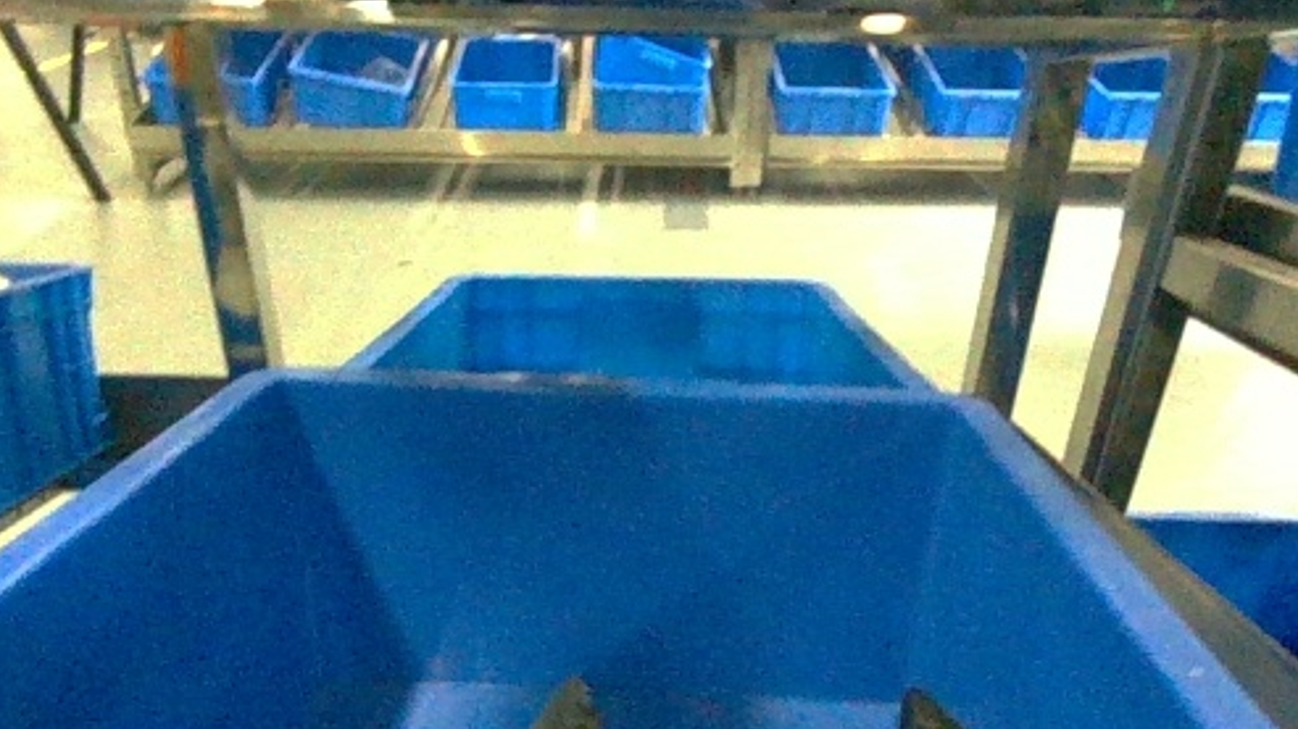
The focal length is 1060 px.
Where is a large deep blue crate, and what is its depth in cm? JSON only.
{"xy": [612, 327], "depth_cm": 90.6}
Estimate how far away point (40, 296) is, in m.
0.84
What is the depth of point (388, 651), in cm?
55.3
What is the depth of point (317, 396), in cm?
50.0
